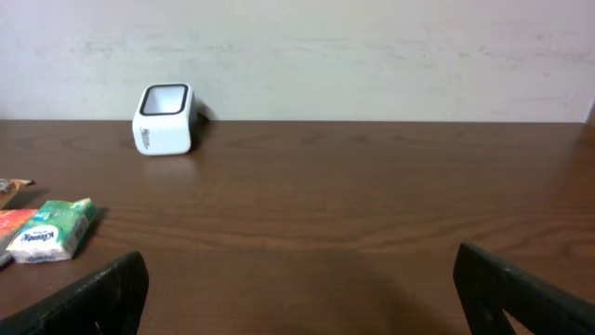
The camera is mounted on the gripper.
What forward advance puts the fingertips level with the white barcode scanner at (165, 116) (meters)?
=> About 0.386 m
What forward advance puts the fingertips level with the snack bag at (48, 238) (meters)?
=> About 0.164 m
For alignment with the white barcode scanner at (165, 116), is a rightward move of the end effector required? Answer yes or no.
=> No
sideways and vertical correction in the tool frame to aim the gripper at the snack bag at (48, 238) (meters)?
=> Left by 0.243 m; down by 0.116 m
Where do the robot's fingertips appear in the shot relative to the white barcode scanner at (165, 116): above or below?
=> Below
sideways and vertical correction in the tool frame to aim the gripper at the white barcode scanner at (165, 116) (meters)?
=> Left by 0.204 m; down by 0.054 m
